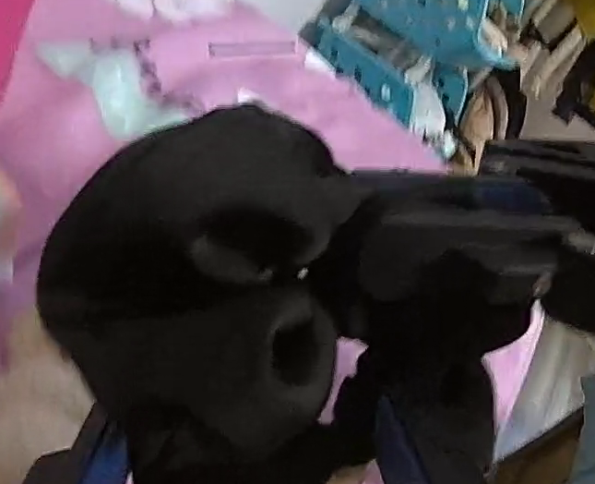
**Question:** How far does the camera sit from the point at (8, 238)? A rough figure will do. Use a full sentence.
**Answer:** Looking through the camera, the point at (8, 238) is about 198mm away.

**Question:** How far is the point at (382, 6) located from the point at (9, 94)? A rough figure will do. Use a full sentence.
**Answer:** The 3D distance between the point at (382, 6) and the point at (9, 94) comes to 710mm.

**Question:** Tell me which of the point at (577, 317) and the point at (9, 94) is more distant from the lens. Use a full sentence.
**Answer:** In this photo, of the point at (577, 317) and the point at (9, 94), the more distant one is the point at (9, 94).

**Question:** How far is the point at (421, 199) from me, looking through this camera? A rough figure will do. Use a full sentence.
**Answer:** The camera is separated from the point at (421, 199) by 113mm.

**Question:** I'm checking: the point at (382, 6) further than 2000mm from the camera? Write 1 for yes and 0 for no.
**Answer:** 0

**Question:** Guess how far the point at (345, 217) is from the lens. A rough figure will do. Use a full sentence.
**Answer:** The point at (345, 217) lies at roughly 107mm from the camera.

**Question:** How far is the point at (421, 199) from the point at (577, 317)? A rough figure will do. Tell me briefly.
**Answer:** Straight-line distance, the point at (421, 199) to the point at (577, 317): 40mm.

**Question:** Report the depth value at the point at (563, 459). A rough figure will do. Use a full sentence.
**Answer:** Judging by eye, the point at (563, 459) is 1158mm from the camera.

